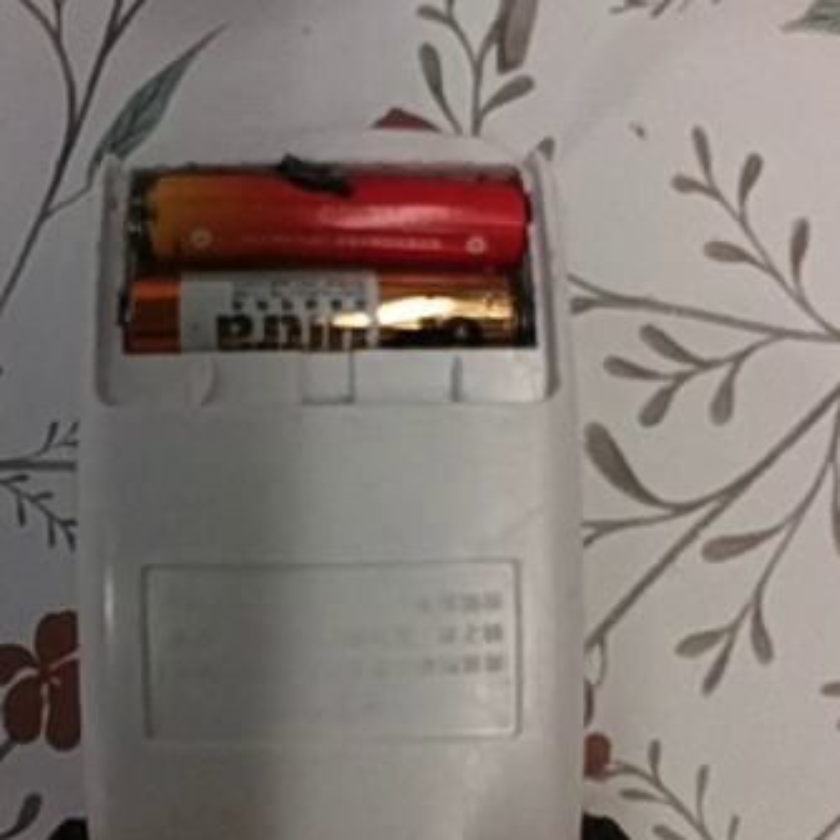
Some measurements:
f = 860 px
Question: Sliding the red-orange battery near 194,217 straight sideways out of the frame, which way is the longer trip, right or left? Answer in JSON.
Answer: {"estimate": "right"}

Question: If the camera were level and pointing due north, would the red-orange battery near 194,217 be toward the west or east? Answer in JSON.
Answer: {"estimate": "west"}

